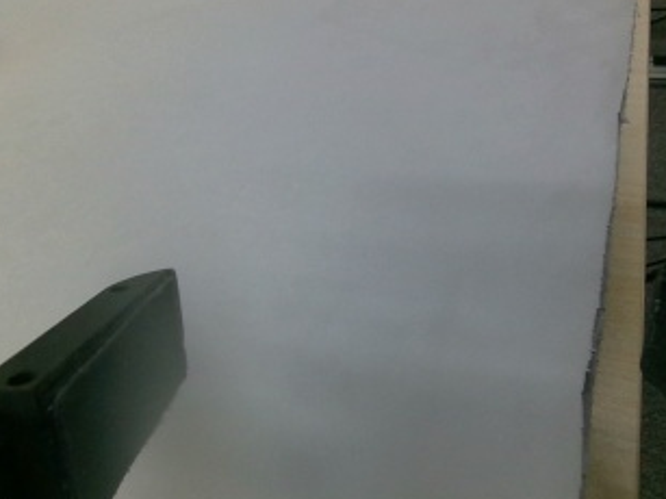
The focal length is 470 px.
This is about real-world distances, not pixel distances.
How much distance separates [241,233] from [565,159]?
10.7 cm

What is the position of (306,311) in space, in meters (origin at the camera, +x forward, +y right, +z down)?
(0.135, -0.007, 0.018)

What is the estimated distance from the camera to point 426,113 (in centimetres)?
17.1

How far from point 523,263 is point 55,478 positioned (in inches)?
4.41

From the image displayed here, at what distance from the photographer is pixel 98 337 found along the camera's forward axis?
0.232 ft

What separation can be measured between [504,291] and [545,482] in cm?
4.7

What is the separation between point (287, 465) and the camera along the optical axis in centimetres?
11.2

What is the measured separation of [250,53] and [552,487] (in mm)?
208

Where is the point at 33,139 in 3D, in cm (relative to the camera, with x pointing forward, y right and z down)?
(22.2, -13.4, -4.9)

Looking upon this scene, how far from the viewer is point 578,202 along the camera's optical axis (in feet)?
0.438

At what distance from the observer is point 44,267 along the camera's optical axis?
6.73 inches

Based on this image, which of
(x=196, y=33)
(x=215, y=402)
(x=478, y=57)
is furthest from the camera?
(x=196, y=33)

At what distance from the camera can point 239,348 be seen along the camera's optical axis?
0.438 ft

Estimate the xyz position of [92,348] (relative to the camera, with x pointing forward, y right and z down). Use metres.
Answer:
(0.069, -0.034, 0.014)

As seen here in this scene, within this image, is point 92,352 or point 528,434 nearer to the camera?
point 92,352

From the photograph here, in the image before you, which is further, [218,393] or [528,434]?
[218,393]

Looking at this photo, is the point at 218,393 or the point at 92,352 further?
the point at 218,393

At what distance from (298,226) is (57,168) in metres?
0.117

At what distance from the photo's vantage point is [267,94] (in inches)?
7.89

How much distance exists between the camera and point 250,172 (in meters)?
0.174

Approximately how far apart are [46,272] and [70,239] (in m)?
0.014

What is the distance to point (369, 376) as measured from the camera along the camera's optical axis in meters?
0.119

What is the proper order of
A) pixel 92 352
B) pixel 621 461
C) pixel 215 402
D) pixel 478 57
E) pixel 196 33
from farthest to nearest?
pixel 196 33 → pixel 478 57 → pixel 215 402 → pixel 621 461 → pixel 92 352
